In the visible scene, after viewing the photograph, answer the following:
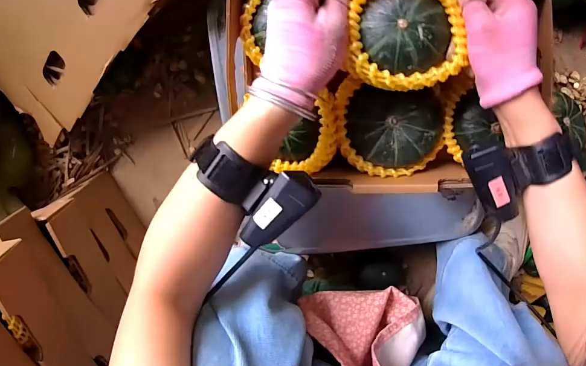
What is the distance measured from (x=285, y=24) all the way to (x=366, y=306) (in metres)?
0.318

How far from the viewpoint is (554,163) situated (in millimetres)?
233

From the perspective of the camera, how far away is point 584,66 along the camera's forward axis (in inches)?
16.19

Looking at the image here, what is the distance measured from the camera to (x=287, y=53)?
0.248m

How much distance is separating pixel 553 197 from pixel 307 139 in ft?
0.738

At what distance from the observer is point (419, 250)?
0.567 m

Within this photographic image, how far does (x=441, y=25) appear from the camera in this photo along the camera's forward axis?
24.6 centimetres

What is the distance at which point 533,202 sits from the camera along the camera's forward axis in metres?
0.262

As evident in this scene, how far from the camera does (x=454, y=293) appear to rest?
391 mm

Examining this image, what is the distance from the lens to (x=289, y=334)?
284 mm

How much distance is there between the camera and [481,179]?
0.262 meters

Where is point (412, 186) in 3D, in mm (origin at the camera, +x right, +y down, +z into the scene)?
(114, 3, 342)

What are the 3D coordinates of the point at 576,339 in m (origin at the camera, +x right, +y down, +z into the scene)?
(0.241, 0.141, 0.231)

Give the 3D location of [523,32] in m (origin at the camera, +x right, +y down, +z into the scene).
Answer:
(0.168, -0.113, 0.219)

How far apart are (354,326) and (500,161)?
0.826 feet

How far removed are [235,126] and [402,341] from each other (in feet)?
0.986

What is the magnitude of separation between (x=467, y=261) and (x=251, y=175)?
26.6 centimetres

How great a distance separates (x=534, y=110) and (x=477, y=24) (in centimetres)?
7.8
